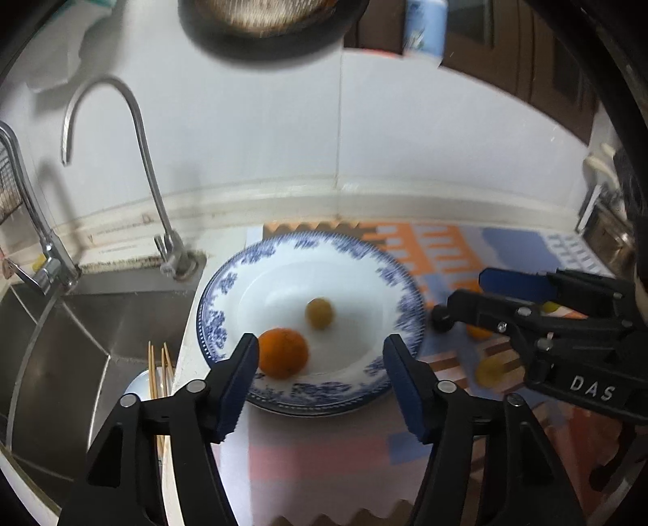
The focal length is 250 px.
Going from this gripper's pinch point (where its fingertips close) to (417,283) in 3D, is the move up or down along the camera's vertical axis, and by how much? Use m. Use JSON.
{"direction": "up", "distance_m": 0.024}

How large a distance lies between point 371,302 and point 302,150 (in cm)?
21.6

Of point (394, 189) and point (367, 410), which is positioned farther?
point (394, 189)

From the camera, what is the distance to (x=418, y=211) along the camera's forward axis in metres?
0.367

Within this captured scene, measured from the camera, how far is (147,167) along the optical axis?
0.196 m

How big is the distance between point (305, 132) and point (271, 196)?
101 millimetres

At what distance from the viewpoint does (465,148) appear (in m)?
0.307

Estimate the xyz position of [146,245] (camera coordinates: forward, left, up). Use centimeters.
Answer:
(32.3, 27.6, 4.6)

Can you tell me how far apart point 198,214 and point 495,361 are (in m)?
0.408

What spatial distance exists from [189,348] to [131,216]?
0.893 feet

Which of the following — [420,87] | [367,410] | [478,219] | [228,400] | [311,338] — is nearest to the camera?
[228,400]

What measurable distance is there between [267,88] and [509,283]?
1.050ft

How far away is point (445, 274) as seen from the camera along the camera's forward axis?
279 mm

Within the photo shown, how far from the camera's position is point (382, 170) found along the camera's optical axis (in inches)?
13.10

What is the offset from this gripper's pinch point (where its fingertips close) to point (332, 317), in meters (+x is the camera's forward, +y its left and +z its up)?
(0.091, -0.011, -0.003)

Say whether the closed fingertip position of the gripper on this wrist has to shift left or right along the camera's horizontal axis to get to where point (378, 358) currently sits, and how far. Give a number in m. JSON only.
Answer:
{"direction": "right", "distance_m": 0.047}

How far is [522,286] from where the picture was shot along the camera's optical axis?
0.126 metres

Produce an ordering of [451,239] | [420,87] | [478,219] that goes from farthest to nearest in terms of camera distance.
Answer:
[478,219], [451,239], [420,87]

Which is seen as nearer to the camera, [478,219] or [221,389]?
[221,389]

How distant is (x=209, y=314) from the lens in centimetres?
21.8

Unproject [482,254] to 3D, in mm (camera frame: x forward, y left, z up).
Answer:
(311, -239, 30)

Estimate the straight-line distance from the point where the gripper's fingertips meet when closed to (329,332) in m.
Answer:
0.090

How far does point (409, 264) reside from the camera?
0.290 meters

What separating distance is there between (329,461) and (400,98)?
0.395 metres

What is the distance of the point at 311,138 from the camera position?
29.2 cm

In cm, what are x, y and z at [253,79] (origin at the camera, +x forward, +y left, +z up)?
(22.5, 8.2, 23.7)
